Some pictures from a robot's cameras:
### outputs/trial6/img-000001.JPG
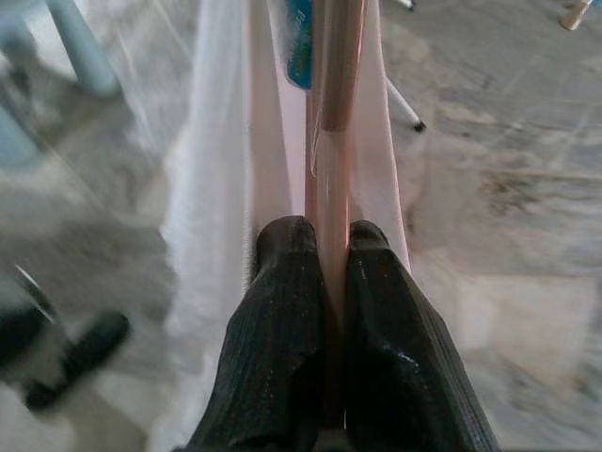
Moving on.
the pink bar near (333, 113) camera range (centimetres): 7.6
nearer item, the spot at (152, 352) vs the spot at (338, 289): spot at (338, 289)
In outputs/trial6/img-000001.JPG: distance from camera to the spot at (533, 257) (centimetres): 97.7
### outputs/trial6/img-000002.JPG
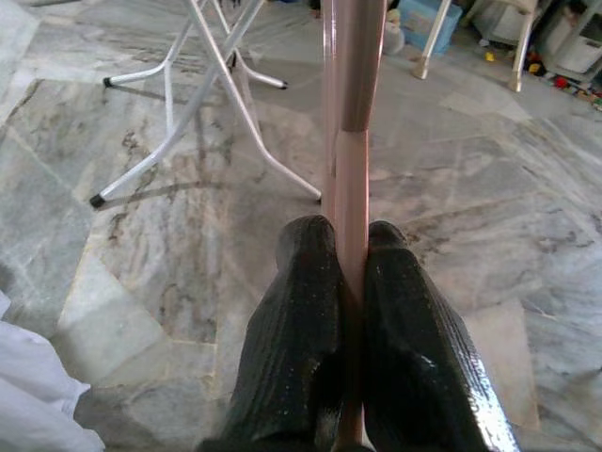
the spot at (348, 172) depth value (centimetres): 7.6
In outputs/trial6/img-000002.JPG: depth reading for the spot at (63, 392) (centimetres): 63.5
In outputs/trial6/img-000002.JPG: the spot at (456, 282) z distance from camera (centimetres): 105.3
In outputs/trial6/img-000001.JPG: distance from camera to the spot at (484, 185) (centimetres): 105.1
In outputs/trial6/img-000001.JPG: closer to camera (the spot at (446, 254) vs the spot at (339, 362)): spot at (339, 362)
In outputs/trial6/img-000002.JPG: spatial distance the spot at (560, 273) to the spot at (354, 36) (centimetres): 136.0
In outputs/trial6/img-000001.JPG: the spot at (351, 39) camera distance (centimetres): 6.7
